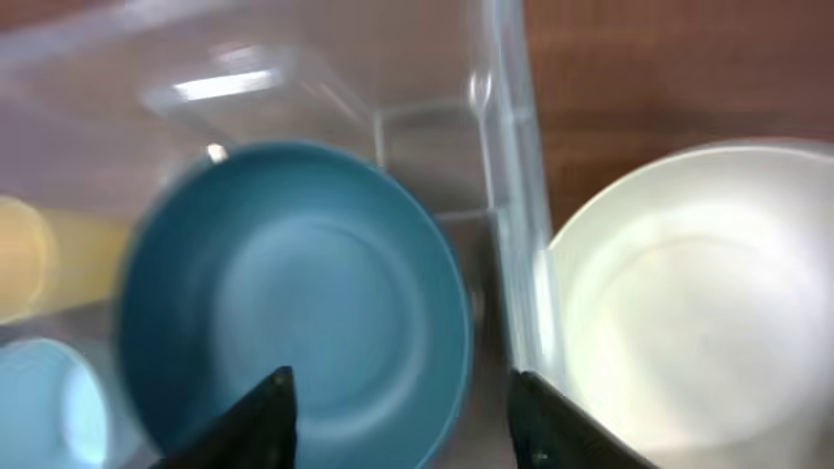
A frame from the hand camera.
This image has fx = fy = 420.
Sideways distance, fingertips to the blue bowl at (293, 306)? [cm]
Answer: Maybe 7.5 cm left.
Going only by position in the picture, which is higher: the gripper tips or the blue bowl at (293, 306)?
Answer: The blue bowl at (293, 306) is higher in the picture.
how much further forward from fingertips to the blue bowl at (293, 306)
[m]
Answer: It's 0.148 m.
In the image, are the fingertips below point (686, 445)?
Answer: No.
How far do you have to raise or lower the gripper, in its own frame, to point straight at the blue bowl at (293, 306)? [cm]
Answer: Move 8.0 cm down.
